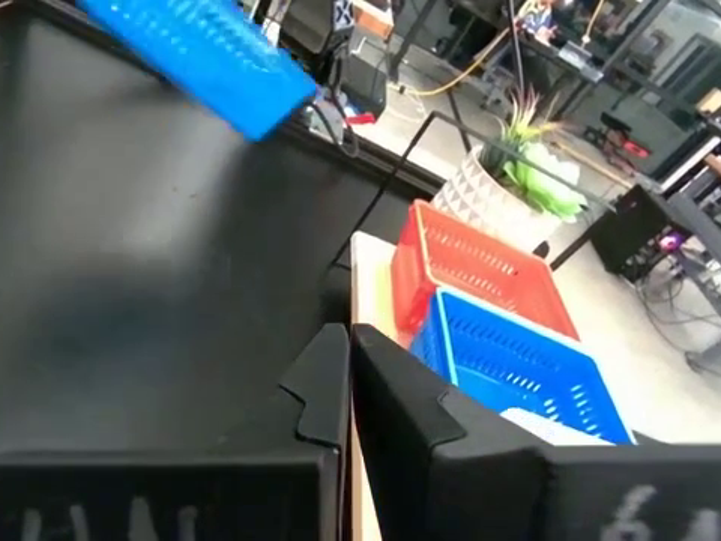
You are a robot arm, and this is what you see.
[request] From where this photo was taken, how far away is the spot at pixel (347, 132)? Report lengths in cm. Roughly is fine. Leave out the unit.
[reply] 68
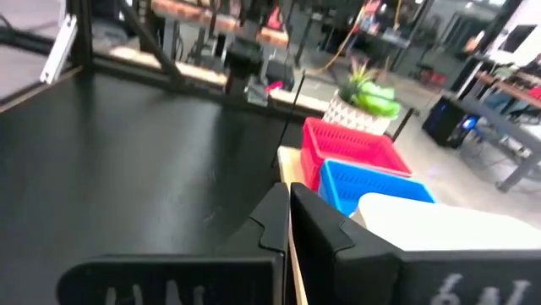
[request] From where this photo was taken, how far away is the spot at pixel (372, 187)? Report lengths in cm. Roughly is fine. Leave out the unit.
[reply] 38
